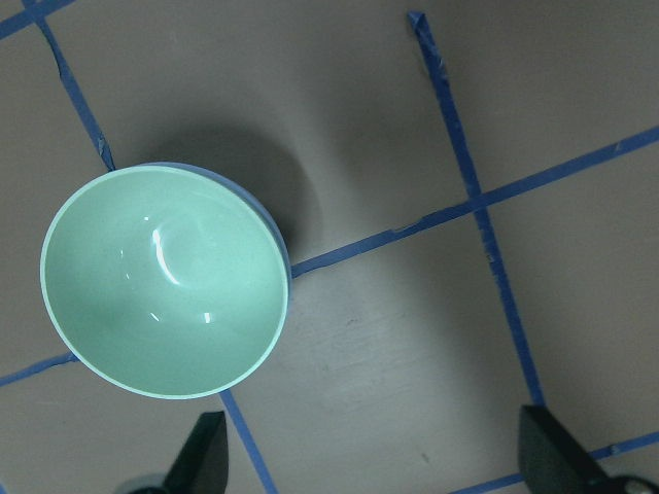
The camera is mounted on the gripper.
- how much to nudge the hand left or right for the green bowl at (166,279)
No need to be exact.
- Left by 14 cm
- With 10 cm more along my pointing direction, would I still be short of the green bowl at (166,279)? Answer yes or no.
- Yes
